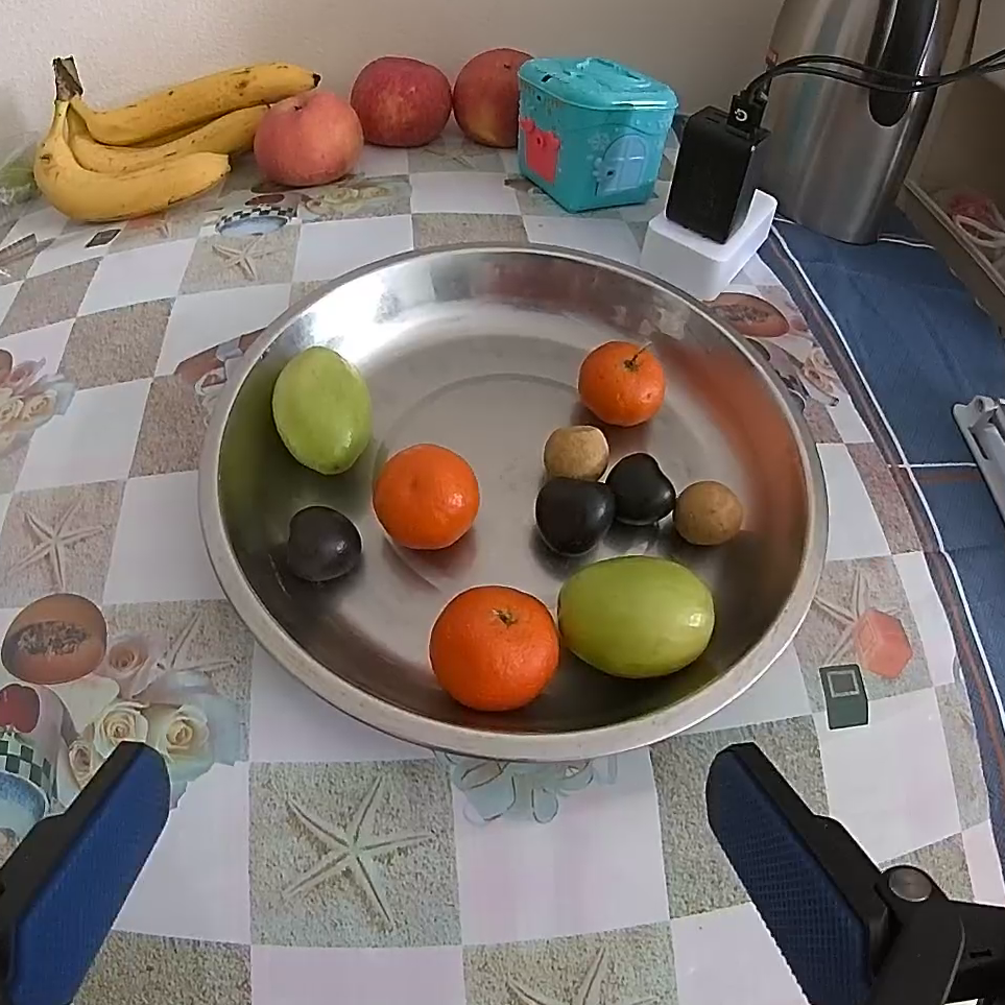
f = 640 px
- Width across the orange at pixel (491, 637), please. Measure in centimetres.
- My estimate is 3.9 cm.
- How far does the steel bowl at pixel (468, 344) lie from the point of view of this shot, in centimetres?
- The depth is 28.4 cm.
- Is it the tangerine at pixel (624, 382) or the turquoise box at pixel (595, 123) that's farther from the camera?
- The turquoise box.
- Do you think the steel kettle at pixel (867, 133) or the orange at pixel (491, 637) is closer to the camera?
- It looks like the orange is nearer.
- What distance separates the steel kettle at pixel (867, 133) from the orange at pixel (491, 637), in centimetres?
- Best guess: 43.1 cm.
